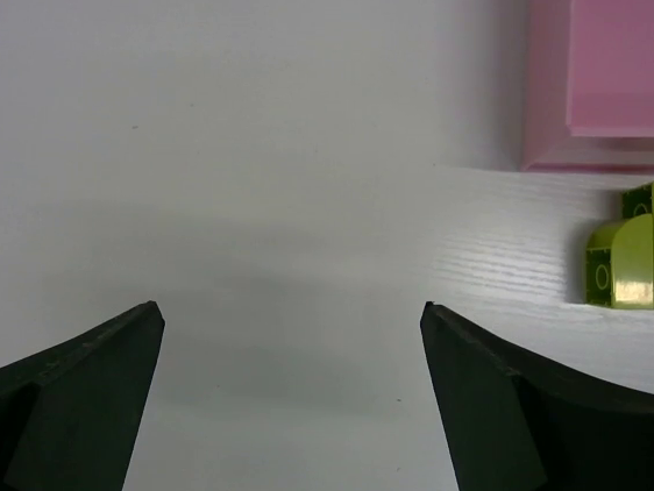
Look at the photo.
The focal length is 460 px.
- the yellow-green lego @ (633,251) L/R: right
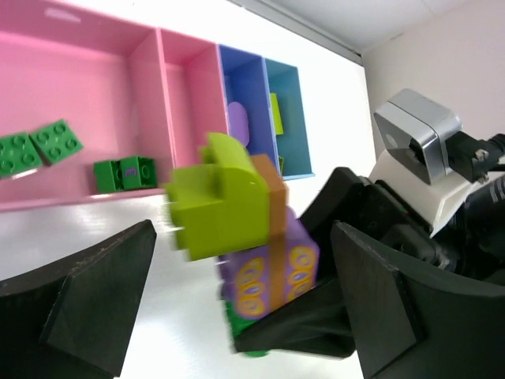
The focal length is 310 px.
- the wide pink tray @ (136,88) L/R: left
